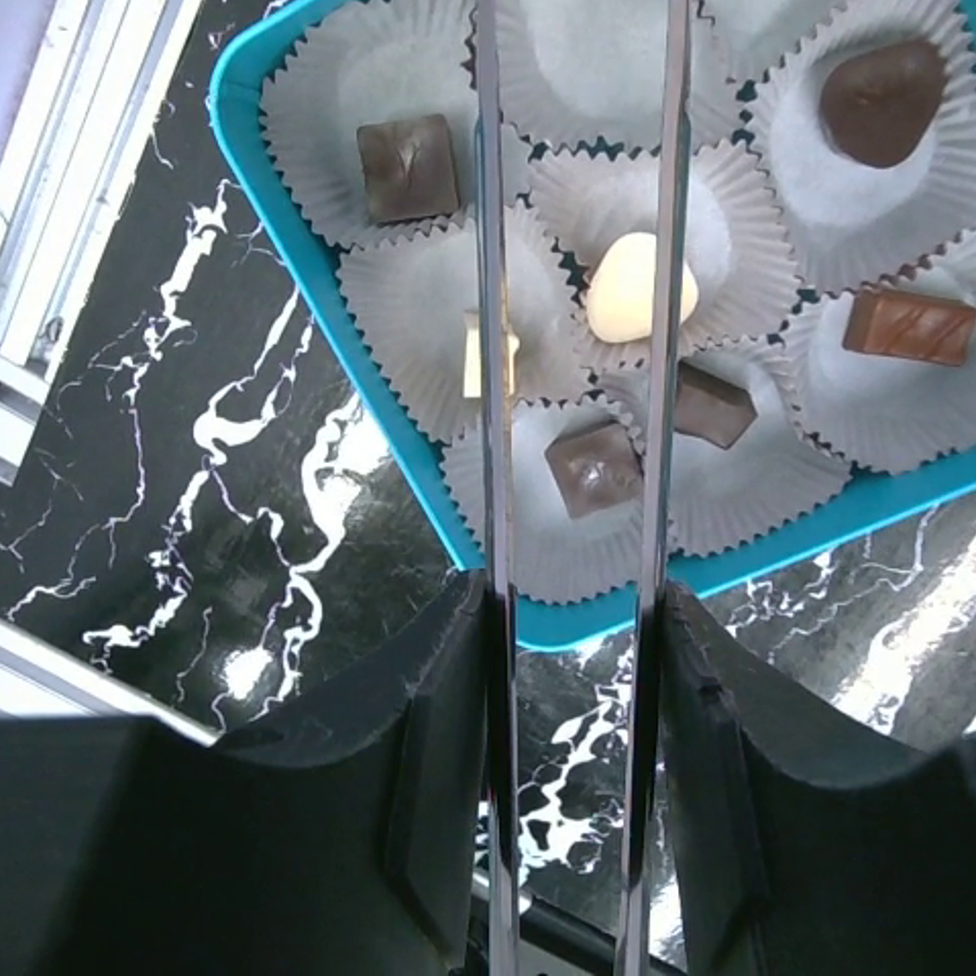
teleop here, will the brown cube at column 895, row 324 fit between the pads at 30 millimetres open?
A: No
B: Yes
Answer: B
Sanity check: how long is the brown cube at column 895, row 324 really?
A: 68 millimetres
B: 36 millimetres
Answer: B
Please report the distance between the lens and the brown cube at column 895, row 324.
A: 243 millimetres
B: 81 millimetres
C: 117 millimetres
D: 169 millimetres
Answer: A
